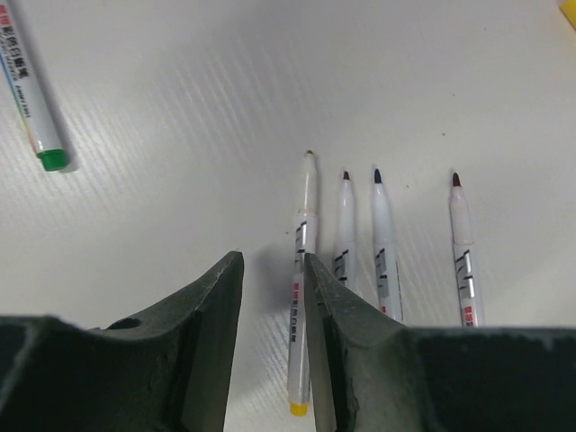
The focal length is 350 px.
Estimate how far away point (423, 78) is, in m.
0.171
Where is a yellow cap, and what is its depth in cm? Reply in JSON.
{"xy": [299, 409], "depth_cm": 17.6}
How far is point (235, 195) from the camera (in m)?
0.168
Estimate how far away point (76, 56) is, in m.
0.155
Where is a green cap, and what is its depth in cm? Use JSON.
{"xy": [55, 159], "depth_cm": 15.3}
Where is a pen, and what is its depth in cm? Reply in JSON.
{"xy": [307, 220], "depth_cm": 16.8}
